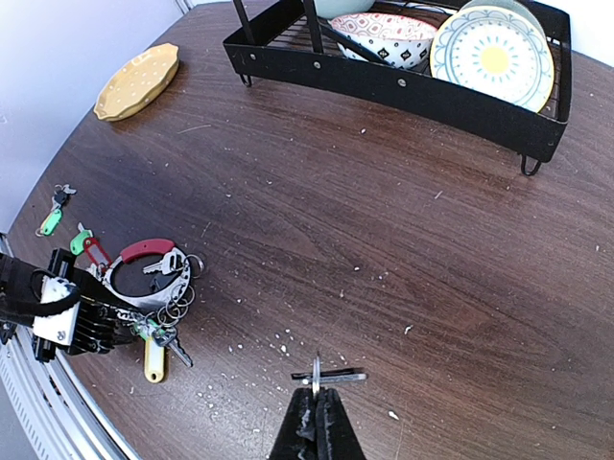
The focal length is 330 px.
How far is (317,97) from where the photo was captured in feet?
1.226

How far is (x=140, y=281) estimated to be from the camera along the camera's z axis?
0.323 m

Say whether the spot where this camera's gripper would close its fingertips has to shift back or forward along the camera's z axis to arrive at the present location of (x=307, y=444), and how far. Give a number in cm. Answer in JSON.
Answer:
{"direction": "back", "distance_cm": 2.7}

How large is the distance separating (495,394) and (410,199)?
7.21 inches

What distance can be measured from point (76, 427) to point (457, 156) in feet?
1.705

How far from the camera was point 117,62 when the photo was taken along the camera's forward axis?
2.015ft

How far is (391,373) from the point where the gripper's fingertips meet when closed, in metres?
0.159

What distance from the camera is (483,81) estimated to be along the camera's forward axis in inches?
11.60

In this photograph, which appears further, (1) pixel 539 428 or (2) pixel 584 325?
(2) pixel 584 325

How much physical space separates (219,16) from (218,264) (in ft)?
1.818

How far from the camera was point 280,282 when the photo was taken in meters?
0.284

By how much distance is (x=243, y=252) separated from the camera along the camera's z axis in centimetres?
30.6

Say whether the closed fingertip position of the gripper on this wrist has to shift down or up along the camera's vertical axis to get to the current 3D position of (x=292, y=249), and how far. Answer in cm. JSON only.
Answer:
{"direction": "up", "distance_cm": 3.5}

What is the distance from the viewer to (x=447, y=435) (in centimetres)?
19.6

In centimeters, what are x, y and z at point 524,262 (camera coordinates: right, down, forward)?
(18.0, 2.9, 23.5)

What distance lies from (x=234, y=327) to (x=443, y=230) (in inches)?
7.96

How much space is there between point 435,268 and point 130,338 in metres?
0.302

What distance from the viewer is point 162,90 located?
477 mm

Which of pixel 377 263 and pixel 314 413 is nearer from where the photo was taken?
pixel 314 413

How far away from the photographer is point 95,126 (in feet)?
1.674

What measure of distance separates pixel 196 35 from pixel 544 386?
29.61 inches

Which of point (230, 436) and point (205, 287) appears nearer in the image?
point (230, 436)

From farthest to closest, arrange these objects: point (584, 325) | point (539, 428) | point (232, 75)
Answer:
point (232, 75) > point (584, 325) > point (539, 428)

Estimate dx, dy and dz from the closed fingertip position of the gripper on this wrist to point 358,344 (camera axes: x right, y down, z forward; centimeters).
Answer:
(3.5, 3.8, 15.3)

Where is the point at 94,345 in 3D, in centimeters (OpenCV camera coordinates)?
(-14.5, 7.9, 17.5)

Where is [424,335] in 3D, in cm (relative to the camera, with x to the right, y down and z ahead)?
(8.8, 8.5, 23.4)

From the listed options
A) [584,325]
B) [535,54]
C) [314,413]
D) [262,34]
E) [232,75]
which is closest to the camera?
[314,413]
